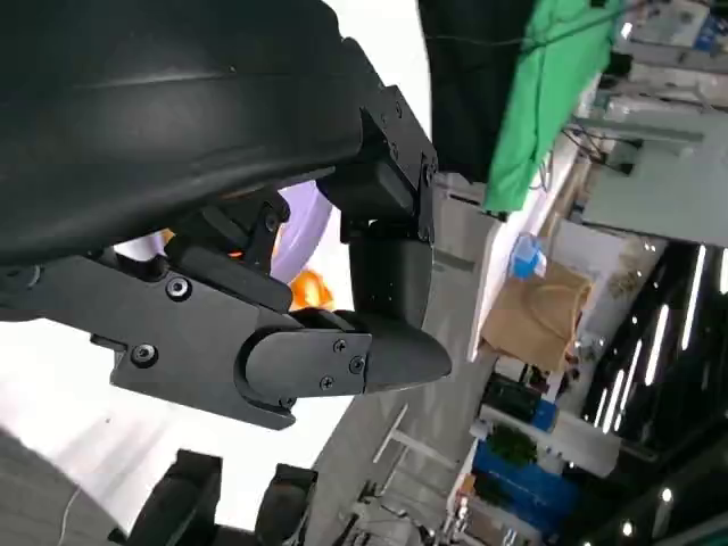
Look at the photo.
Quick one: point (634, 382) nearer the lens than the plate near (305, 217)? no
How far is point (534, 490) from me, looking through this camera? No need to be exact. roughly 5.5 metres
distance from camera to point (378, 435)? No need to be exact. roughly 3.4 metres
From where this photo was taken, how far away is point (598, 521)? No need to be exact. roughly 5.1 metres
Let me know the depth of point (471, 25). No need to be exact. roughly 0.7 metres
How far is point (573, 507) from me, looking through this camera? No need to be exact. roughly 5.2 metres
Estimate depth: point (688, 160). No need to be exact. roughly 1.2 metres
